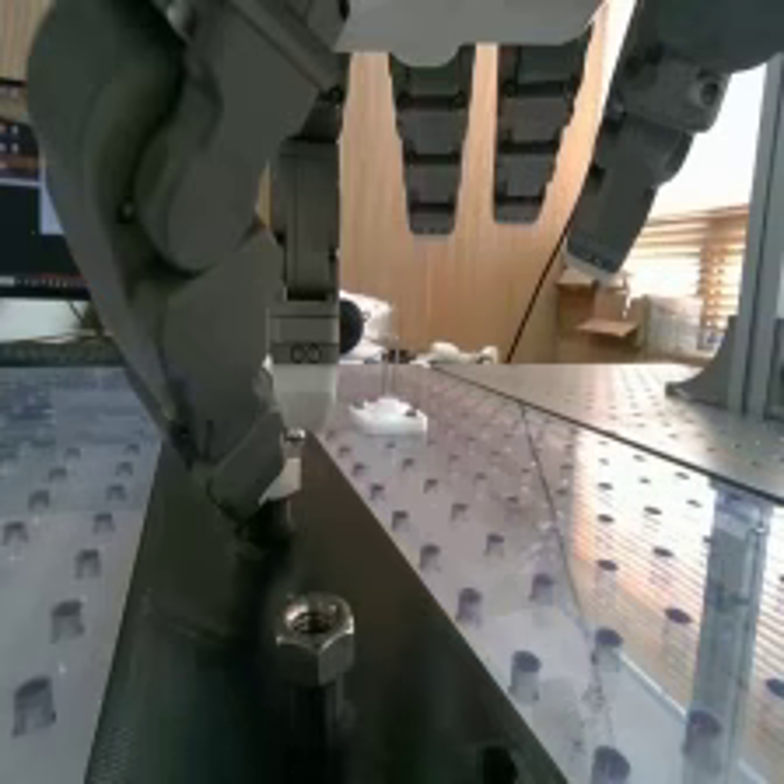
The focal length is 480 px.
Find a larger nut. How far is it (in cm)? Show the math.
Pixel: (313, 638)
Edge pixels: (278, 640), (351, 640)
Size in the image = 351 − 278 = 73 px
Actual size ≈ 1.2 cm
Depth = focal length × actual size ÷ size in the image = 480 × 1.2 ÷ 73 = 7.9 cm
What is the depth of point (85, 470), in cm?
20.5
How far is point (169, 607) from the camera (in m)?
0.11
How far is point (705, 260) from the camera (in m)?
2.65
